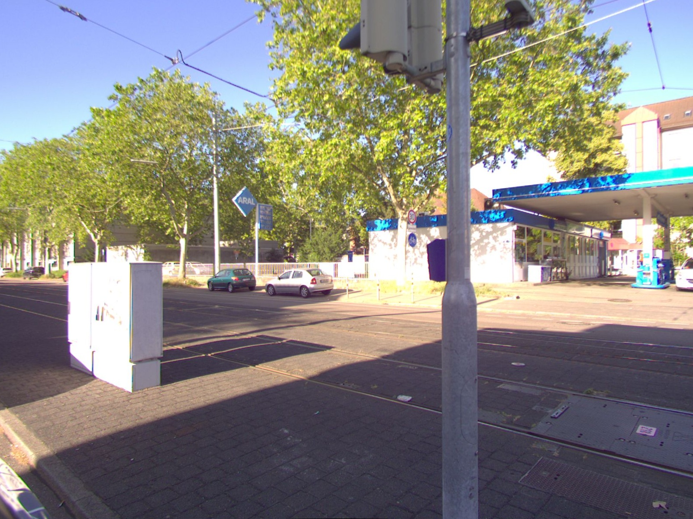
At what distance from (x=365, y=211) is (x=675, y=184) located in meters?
47.3

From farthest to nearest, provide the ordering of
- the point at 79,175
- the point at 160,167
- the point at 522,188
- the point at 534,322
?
the point at 79,175 > the point at 160,167 > the point at 522,188 > the point at 534,322

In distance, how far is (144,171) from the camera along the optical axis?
29.2 m

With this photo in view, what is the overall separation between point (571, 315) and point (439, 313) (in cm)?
410

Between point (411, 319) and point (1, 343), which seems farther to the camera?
point (411, 319)

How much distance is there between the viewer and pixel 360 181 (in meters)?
24.4

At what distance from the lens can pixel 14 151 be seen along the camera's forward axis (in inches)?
1965

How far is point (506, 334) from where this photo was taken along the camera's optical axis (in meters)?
8.38

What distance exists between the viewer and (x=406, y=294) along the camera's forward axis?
2061 centimetres

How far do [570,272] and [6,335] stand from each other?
32.4 meters

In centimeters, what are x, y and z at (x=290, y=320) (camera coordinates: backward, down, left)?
(-1057, 146, 136)

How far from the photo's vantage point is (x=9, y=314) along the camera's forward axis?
13.1 m

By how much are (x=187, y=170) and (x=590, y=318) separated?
28107 mm

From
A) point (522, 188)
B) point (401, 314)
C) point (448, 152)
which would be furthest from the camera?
point (522, 188)

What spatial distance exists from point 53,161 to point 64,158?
4.31 metres

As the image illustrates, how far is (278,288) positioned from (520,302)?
1187 centimetres

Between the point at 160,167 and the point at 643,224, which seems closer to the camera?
the point at 160,167

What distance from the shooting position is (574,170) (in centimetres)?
4864

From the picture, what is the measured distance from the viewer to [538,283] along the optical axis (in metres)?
22.4

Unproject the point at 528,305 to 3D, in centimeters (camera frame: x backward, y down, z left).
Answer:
(-1543, 162, -647)

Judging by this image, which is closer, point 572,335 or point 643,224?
point 572,335

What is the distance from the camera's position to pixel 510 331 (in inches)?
342

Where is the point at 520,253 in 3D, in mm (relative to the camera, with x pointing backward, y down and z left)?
(-23772, -329, -9565)
